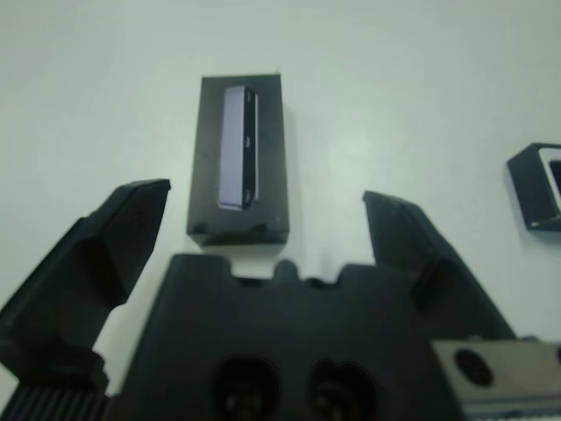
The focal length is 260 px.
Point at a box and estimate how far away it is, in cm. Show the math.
Pixel: (238, 203)
Endpoints: (193, 161), (285, 158)
Size in the image = √((285 − 193)² + (161 − 158)²) = 92 px
Real size ≈ 5.4 cm
Distance = focal length × real size ÷ size in the image = 260 × 5.4 ÷ 92 = 15.3 cm
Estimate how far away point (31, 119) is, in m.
0.207
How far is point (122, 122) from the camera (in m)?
0.199
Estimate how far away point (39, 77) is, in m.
0.221
